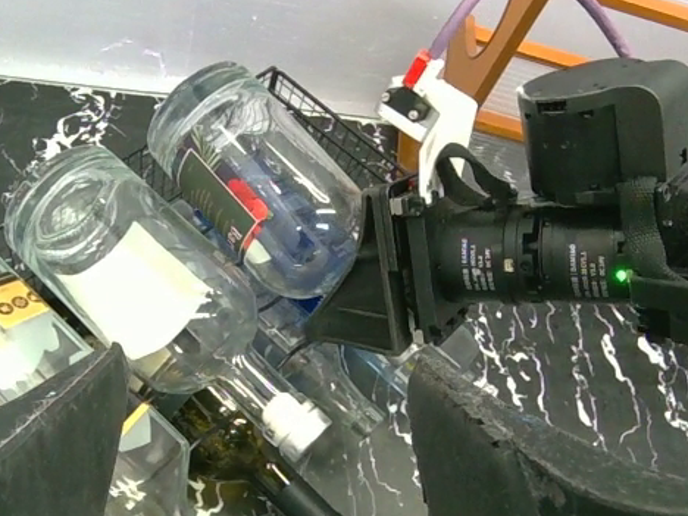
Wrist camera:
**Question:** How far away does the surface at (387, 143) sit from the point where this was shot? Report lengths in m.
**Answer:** 0.764

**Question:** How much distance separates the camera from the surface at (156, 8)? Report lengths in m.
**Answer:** 0.644

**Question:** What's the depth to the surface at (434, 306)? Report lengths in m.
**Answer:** 0.367

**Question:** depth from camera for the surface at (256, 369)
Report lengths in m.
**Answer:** 0.386

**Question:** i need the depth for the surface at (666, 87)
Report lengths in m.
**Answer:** 0.286

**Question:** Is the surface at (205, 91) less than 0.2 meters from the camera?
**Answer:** Nope

